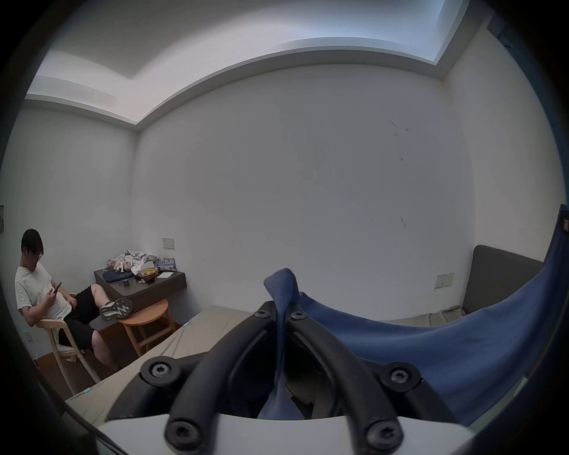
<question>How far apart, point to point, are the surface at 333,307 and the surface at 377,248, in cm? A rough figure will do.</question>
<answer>Estimated: 47cm.</answer>
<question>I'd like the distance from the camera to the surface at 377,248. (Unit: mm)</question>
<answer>Roughly 901mm from the viewpoint.</answer>
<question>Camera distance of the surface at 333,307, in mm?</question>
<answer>Depth: 986mm.</answer>
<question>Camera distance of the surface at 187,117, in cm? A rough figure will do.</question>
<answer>It's 115cm away.</answer>
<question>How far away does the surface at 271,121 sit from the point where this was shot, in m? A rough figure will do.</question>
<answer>Somewhere near 0.99m.</answer>
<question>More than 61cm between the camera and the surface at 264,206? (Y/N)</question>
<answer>Y</answer>
